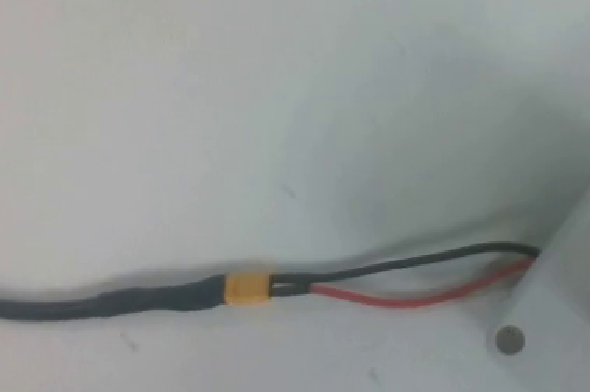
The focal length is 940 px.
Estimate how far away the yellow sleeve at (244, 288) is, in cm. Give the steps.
Real size ≈ 1.5 cm
Endpoints: (224, 288), (270, 288)
Apparent size = 270 - 224 = 46 px
Distance from the camera = focal length · real size / apparent size = 940 · 1.5 / 46 = 30.7 cm
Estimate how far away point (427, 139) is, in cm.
31.3
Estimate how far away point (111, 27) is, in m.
0.340
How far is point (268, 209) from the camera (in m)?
0.323
